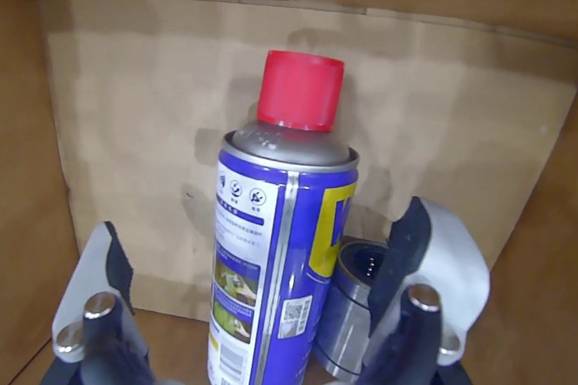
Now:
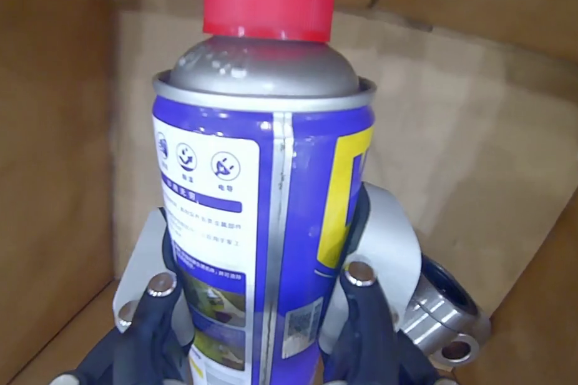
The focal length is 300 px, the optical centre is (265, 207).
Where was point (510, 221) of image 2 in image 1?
[491, 211]
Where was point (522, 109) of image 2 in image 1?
[500, 91]
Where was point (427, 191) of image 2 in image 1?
[403, 181]
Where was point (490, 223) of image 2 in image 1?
[470, 213]
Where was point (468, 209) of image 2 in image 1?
[446, 200]
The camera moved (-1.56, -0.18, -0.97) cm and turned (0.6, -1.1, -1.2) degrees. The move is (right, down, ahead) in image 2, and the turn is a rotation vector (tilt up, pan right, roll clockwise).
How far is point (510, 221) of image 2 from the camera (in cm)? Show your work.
Match in image 1: (491, 211)
Lens distortion: too large to triangulate
Estimated depth ≈ 17.3 cm
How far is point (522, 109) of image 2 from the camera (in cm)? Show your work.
Match in image 1: (500, 91)
Lens distortion: too large to triangulate
Estimated depth ≈ 14.9 cm
